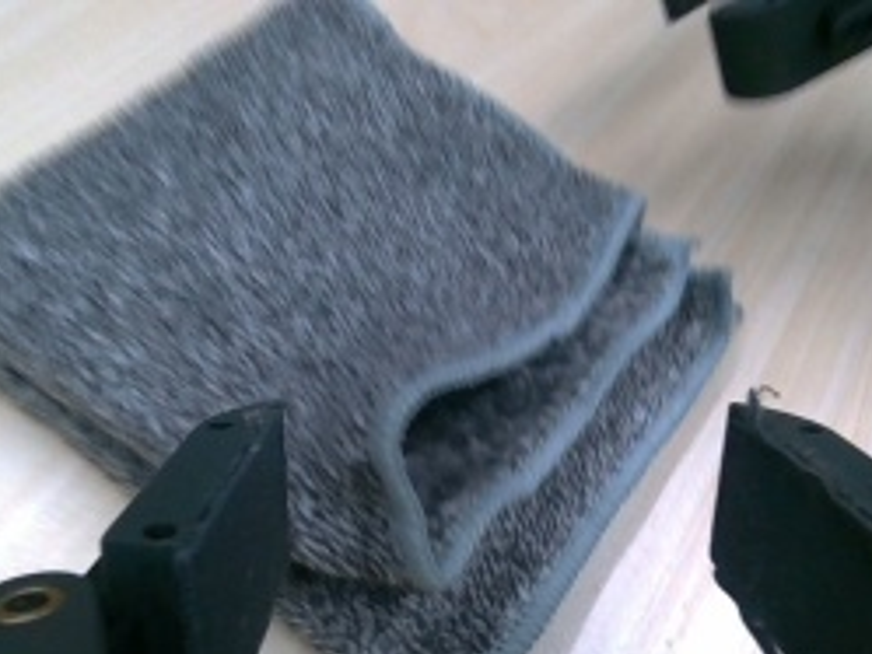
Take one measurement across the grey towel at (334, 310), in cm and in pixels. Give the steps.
Actual size ≈ 14.6 cm
Endpoints: (104, 127), (599, 522)
Size in pixels = √((599 - 104)² + (522 - 127)²) = 633 px
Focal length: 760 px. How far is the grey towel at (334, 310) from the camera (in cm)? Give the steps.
Depth = focal length · actual size / size in pixels = 760 · 14.6 / 633 = 17.5 cm
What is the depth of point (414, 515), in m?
0.152
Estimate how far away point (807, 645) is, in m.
0.081
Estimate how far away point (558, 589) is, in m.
0.155
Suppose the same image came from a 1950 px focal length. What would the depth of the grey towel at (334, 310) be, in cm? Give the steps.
Depth = focal length · actual size / size in pixels = 1950 · 14.6 / 633 = 45.0 cm
